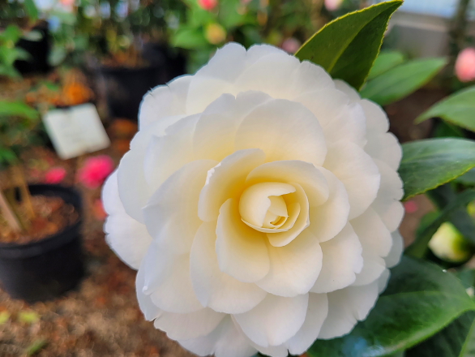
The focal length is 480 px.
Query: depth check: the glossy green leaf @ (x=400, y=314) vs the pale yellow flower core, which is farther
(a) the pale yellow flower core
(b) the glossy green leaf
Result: (b)
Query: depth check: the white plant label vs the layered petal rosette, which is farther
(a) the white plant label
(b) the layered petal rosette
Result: (a)
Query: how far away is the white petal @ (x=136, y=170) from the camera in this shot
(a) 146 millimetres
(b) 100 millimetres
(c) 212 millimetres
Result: (a)
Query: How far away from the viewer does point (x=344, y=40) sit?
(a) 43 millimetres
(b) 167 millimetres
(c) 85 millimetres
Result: (b)
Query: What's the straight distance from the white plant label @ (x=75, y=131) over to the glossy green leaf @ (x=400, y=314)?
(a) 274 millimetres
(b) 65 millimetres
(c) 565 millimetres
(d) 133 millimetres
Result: (c)
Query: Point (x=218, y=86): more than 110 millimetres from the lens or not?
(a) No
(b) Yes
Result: (b)
